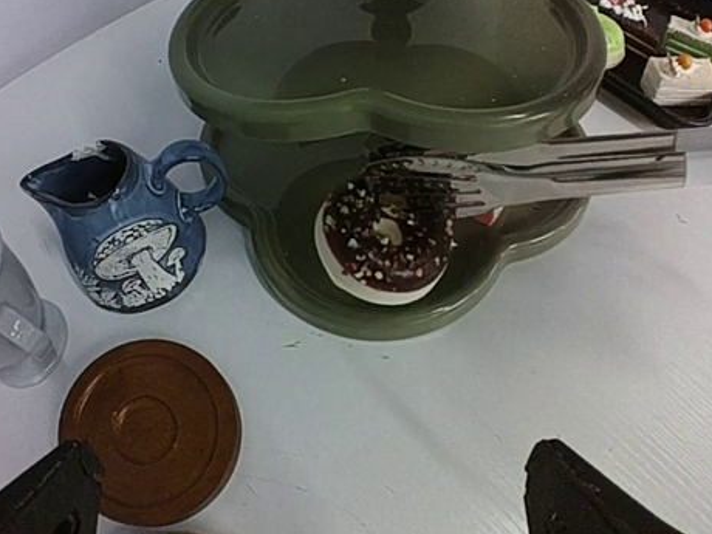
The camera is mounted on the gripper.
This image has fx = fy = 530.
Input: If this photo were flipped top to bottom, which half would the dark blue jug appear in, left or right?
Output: Left
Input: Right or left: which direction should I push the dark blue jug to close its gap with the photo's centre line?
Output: Right
